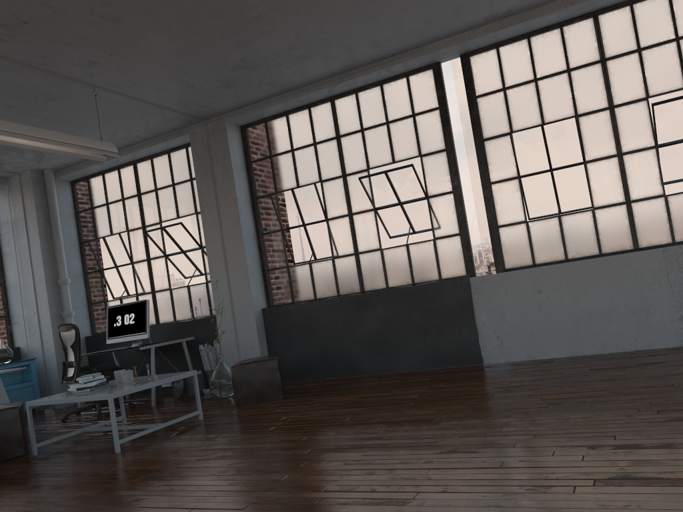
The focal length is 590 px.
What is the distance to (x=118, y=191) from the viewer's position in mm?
8264

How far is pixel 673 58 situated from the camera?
17.3 feet

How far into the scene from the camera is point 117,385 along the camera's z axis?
5.12 meters

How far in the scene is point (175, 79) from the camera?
580cm

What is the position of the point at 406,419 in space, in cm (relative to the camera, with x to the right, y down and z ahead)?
(45, 101, 405)

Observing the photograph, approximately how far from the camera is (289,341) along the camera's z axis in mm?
6938

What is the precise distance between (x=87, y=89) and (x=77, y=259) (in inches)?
138

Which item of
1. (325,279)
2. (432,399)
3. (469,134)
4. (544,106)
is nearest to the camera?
(432,399)

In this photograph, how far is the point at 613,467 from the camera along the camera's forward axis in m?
2.55

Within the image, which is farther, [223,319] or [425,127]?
[223,319]

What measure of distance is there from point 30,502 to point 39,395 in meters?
4.83

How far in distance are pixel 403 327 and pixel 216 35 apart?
3382 millimetres

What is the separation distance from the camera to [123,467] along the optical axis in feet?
12.9

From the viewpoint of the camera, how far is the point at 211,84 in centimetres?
608

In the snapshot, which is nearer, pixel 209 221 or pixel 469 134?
pixel 209 221

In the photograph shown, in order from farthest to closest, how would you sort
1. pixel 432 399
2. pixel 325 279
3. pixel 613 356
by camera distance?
pixel 325 279 > pixel 613 356 > pixel 432 399

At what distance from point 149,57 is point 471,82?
3.13 m

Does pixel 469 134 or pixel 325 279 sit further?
pixel 469 134

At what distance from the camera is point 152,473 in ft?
12.1

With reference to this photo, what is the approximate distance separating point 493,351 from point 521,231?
1.23 meters

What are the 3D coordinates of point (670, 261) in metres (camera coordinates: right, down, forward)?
(2.91, -0.10, 5.22)

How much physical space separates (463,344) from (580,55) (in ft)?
9.87

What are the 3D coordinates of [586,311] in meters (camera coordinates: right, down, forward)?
(2.30, 0.37, 5.54)
